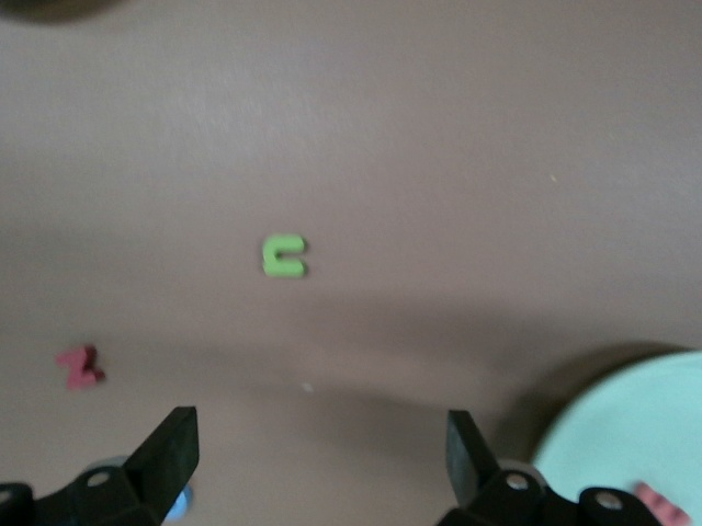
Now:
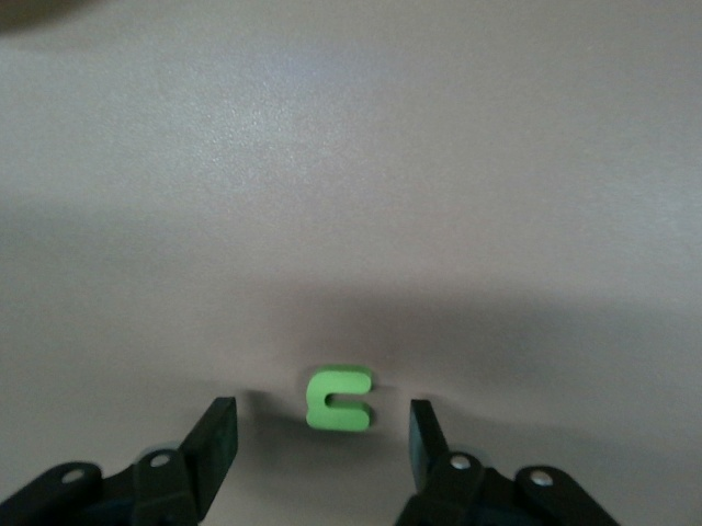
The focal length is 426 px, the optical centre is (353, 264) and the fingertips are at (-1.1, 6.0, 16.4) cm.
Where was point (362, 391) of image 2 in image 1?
[298, 248]
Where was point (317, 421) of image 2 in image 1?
[269, 268]
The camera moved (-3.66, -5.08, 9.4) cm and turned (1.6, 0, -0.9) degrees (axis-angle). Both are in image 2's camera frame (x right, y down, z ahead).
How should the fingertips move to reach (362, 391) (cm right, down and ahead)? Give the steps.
In image 1: (298, 248)
Lens distortion: small
Corrected for the turn = (298, 248) rotated by (-1.6, 0, 0.9) degrees = (298, 259)
Disparity in y = 259 - 391 = -132 px
Pixels from centre = 259 - 264 = -5 px
Depth = (focal length * move down - pixels from centre * move ahead) / disparity = (426 * (-5.08) - (-5) * 9.4) / (-132) = (-2164.08 - (-47)) / (-132) = -2117.08 / (-132) = 16.0 cm
Right of the camera = (x - centre x) * depth / focal length = (362 - 353) * 16.0 / 426 = 0.3 cm
Down from the camera = (y - centre y) * depth / focal length = (391 - 264) * 16.0 / 426 = 4.8 cm
Offset = (right, down, depth) - fingertips = (0.3, 4.8, 16.0) - (-1.1, 6.0, 16.4) = (1.4, -1.2, -0.4) cm
Between the fingers? maybe
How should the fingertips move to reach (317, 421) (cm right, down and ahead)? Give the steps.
In image 1: (269, 268)
Lens distortion: small
Corrected for the turn = (269, 268) rotated by (-1.6, 0, 0.9) degrees = (269, 279)
Disparity in y = 279 - 421 = -142 px
Pixels from centre = 279 - 264 = 15 px
Depth = (focal length * move down - pixels from centre * move ahead) / disparity = (426 * (-5.08) - 15 * 9.4) / (-142) = (-2164.08 - 141) / (-142) = -2305.08 / (-142) = 16.2 cm
Right of the camera = (x - centre x) * depth / focal length = (317 - 353) * 16.2 / 426 = -1.4 cm
Down from the camera = (y - centre y) * depth / focal length = (421 - 264) * 16.2 / 426 = 6.0 cm
Offset = (right, down, depth) - fingertips = (-1.4, 6.0, 16.2) - (-1.1, 6.0, 16.4) = (-0.3, 0.0, -0.2) cm
Between the fingers? yes
